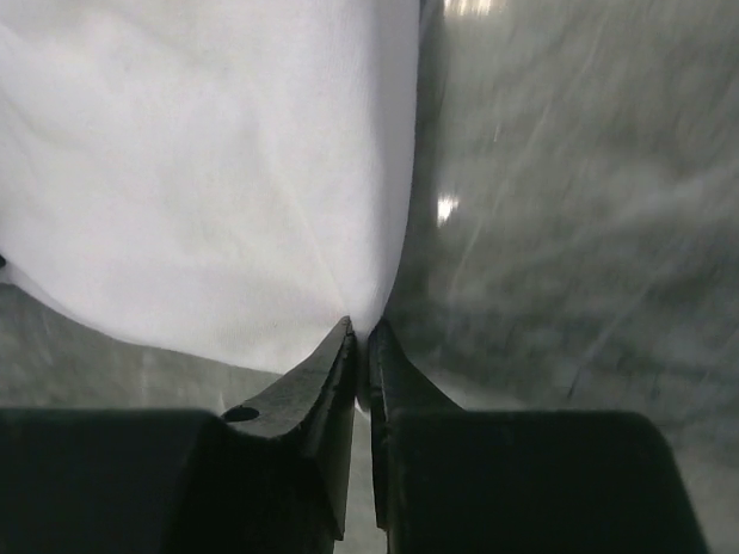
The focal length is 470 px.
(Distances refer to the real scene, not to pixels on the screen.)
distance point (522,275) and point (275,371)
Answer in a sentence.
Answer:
Taking depth into account, point (522,275) and point (275,371) are 10.0 centimeters apart.
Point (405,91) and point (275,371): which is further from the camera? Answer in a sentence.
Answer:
Of the pair point (405,91) and point (275,371), the one farther out is point (275,371).
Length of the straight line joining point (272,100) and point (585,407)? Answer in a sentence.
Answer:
The distance separating point (272,100) and point (585,407) is roughly 12.2 centimeters.
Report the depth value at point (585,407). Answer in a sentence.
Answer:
The depth at point (585,407) is 13.0 centimeters.
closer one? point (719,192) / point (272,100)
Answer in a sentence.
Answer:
Comparing how far point (719,192) and point (272,100) are from the camera, the nearer is point (719,192).
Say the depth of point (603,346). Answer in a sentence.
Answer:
In camera coordinates, point (603,346) has a depth of 12.1 centimeters.
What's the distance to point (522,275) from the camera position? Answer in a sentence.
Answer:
In this image, the depth of point (522,275) is roughly 12.3 centimeters.
